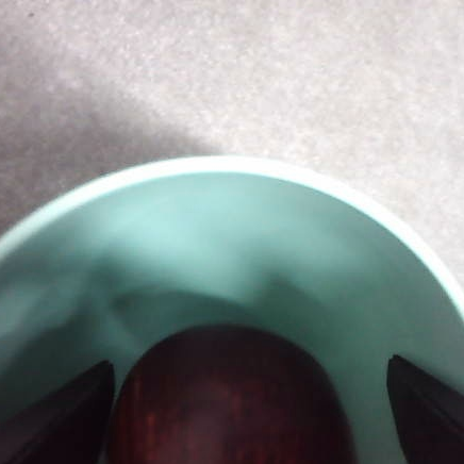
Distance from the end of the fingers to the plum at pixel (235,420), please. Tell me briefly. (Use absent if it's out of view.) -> Approximately 3.1 centimeters.
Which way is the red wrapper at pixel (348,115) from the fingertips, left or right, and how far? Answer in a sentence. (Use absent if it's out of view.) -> absent
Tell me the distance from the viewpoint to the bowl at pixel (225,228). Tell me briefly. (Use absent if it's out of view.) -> Roughly 13.3 centimeters.
